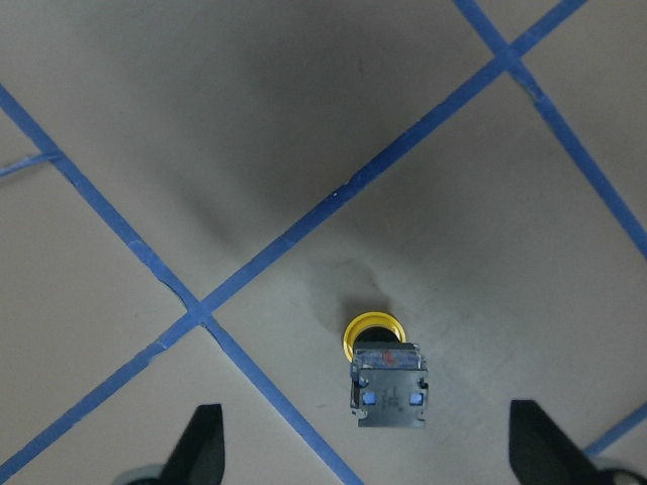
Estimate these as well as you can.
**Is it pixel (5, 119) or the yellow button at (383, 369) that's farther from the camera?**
pixel (5, 119)

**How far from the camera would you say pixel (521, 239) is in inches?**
11.4

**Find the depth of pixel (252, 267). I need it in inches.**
11.3

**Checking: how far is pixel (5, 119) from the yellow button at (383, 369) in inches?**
10.1

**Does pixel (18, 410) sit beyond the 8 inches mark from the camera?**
Yep.

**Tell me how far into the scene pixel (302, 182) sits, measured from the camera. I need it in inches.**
11.1

